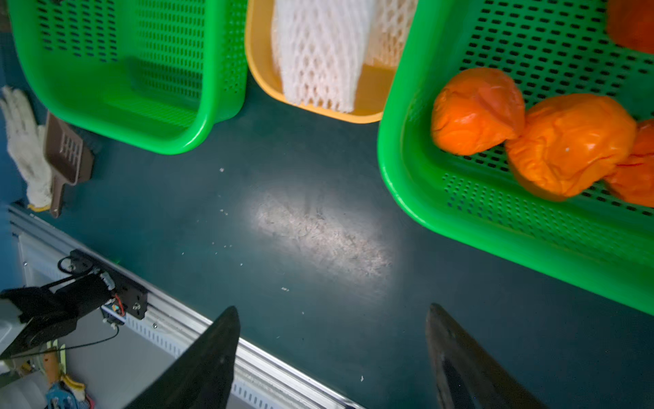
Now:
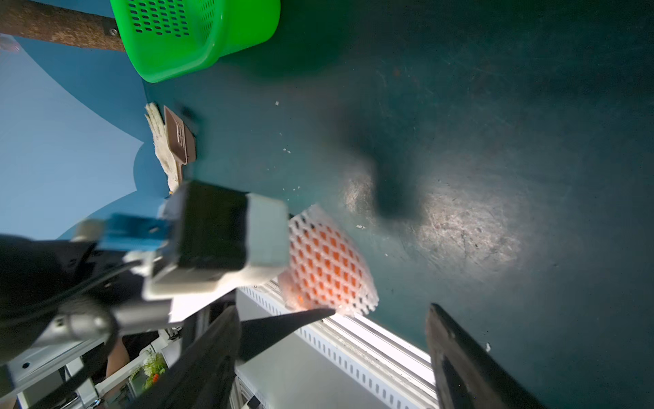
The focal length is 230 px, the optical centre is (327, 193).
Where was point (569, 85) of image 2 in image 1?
[420, 245]
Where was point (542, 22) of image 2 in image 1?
hidden
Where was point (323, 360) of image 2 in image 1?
hidden
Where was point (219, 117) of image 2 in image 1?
[142, 154]
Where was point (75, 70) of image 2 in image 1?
out of view
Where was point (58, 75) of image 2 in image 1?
out of view
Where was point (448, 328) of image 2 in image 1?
on the gripper
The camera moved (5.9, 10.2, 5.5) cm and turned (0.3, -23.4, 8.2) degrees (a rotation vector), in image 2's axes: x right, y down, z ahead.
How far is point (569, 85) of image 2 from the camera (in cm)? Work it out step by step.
In image 1: (420, 245)
Lens distortion: small, but non-square pixels can throw off triangulation
Depth: about 15.1 cm
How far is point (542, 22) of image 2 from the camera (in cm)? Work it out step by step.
In image 1: hidden, so can't triangulate
Depth: about 15.1 cm
